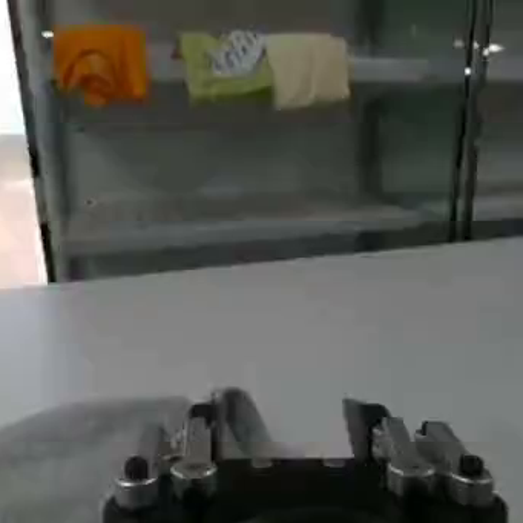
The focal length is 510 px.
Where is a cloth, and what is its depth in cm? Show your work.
Location: (100, 51)
Endpoints: (54, 65), (146, 65)
Size in pixels = 146 − 54 = 92 px
Real size ≈ 18.0 cm
Distance = focal length × real size / size in pixels = 510 × 18.0 / 92 = 99.8 cm
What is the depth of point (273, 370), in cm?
38.7
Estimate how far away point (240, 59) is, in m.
1.092
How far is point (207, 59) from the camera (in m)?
1.075
